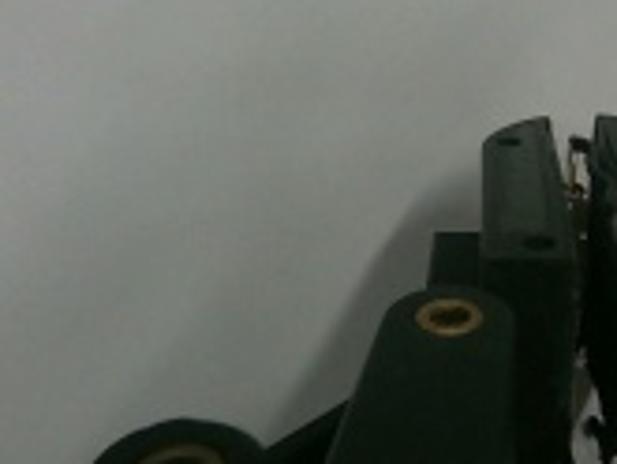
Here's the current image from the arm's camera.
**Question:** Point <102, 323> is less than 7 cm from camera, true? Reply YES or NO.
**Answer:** NO

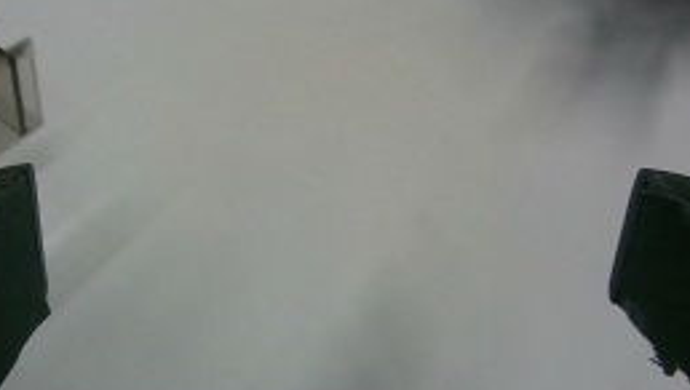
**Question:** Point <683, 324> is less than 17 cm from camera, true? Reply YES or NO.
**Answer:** YES

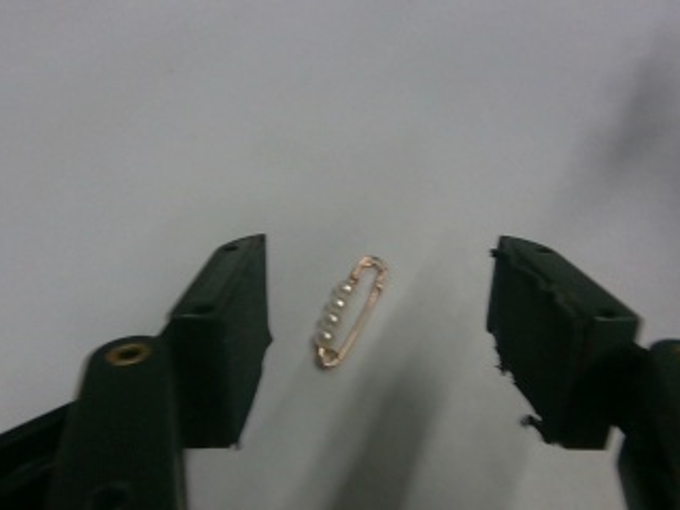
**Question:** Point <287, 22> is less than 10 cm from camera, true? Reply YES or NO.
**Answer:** NO

